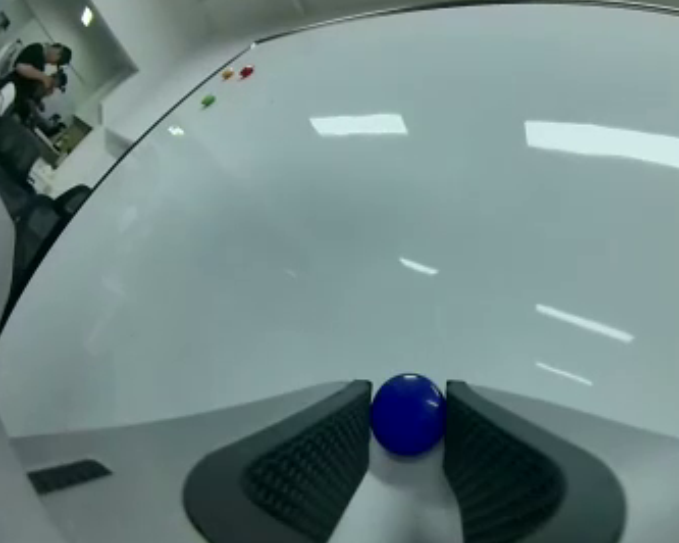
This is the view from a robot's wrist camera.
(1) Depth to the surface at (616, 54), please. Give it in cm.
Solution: 15.3
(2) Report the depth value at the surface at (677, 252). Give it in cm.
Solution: 8.8
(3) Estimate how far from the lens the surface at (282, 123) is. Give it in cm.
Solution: 28.9
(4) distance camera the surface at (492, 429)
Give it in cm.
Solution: 7.1
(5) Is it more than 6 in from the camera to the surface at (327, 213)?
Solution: yes
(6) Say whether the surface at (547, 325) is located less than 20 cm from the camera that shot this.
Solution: yes
